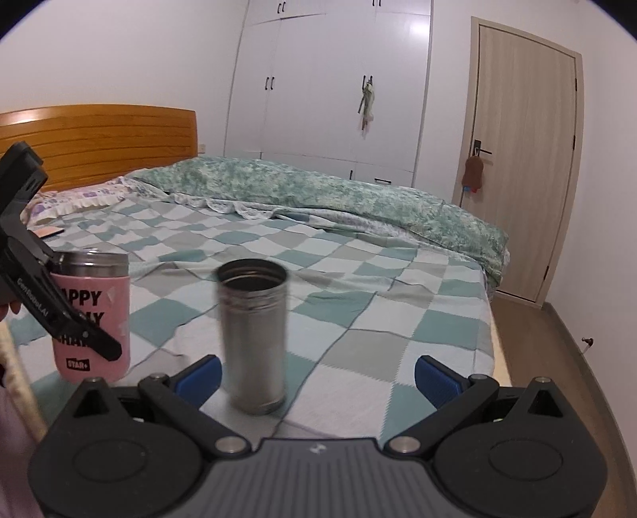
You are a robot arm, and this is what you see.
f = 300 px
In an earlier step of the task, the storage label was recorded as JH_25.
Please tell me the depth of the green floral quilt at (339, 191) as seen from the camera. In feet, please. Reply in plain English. The distance from the camera to the green floral quilt at (339, 191) is 3.3 feet.
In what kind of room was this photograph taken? It was taken in a bedroom.
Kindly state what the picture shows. The picture shows a pink tumbler and a silver metal cup in front of black gripper jaws with blue pads, in a bedroom with a checked bed, white cupboards and a closed door.
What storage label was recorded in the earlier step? JH_25
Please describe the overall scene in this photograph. The photograph shows a bedroom with a bed covered in a green, grey and white checked sheet, with a green patterned quilt laid across it. A pink tumbler with dark lettering and a silver metal cup stand in the foreground, with black gripper parts at the edges of the view. White cupboards and a closed light wood-toned door are visible in the background.
